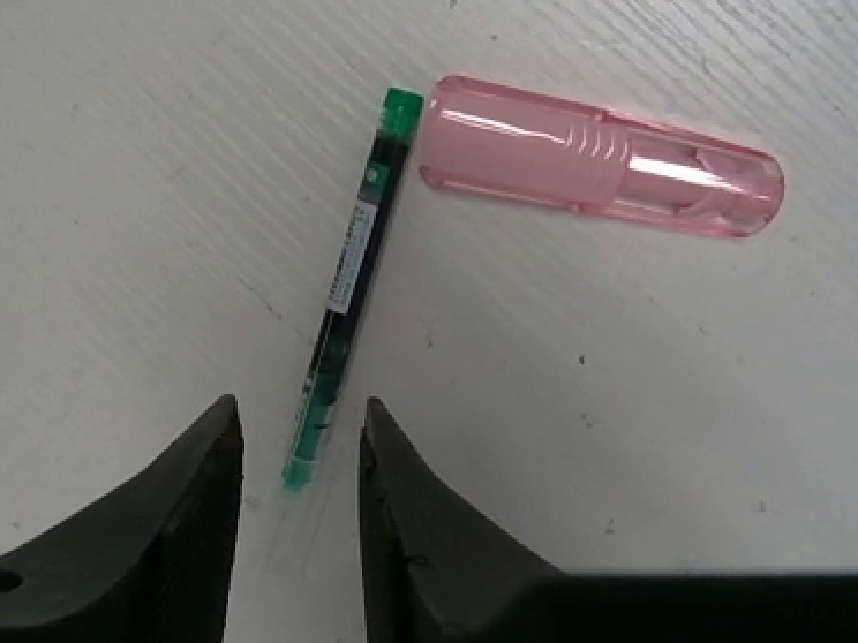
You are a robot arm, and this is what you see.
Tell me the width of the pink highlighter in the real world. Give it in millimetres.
24mm
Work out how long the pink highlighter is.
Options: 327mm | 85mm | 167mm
85mm
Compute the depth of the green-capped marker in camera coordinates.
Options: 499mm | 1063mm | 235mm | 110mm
235mm
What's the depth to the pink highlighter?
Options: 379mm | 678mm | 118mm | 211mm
211mm
